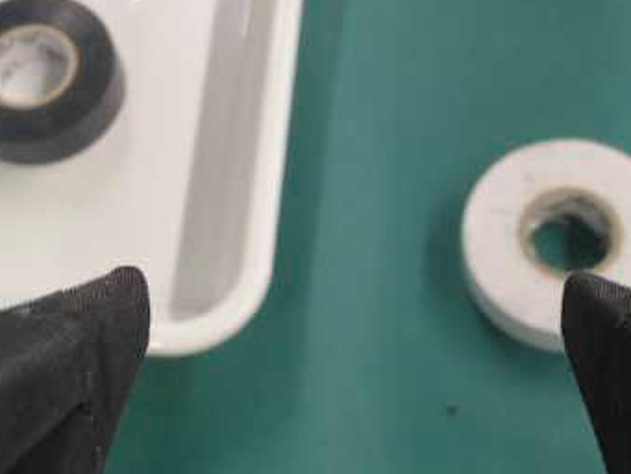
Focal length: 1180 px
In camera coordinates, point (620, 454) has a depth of 14 centimetres.
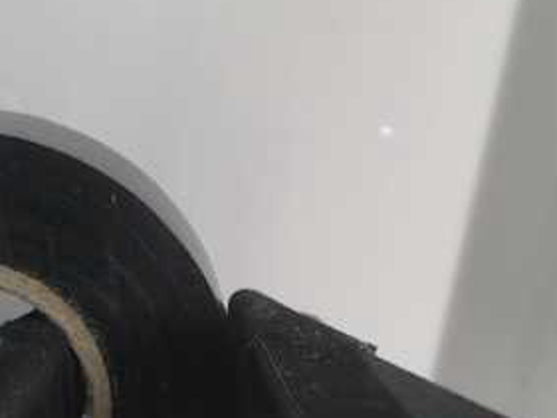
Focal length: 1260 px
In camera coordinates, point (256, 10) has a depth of 19 centimetres.
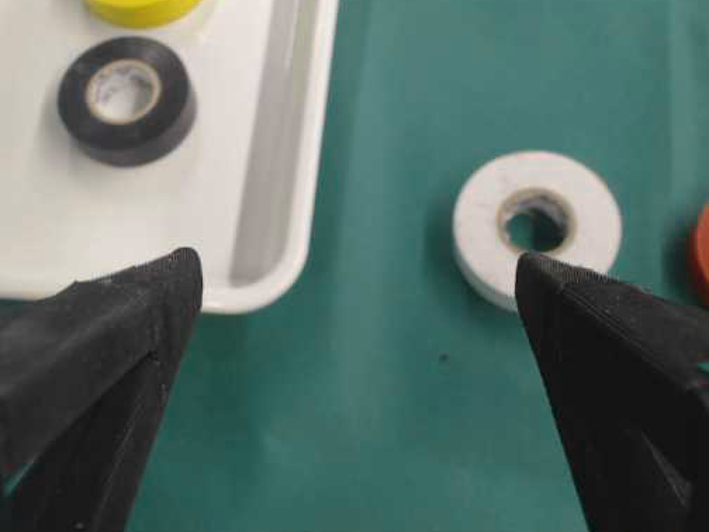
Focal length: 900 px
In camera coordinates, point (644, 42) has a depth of 48 centimetres.
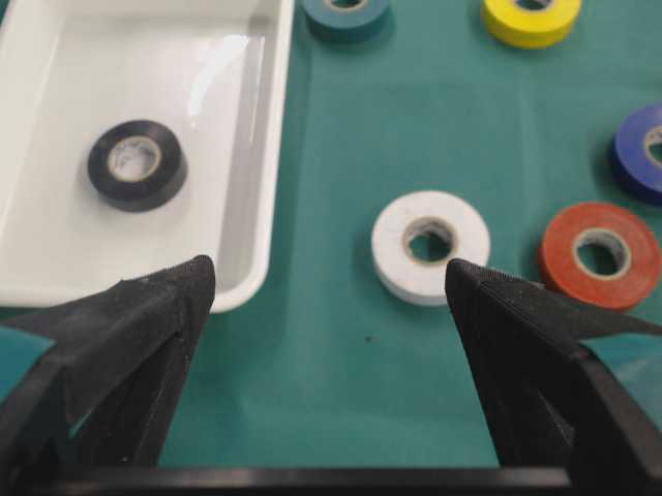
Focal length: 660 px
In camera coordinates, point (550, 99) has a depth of 50 centimetres.
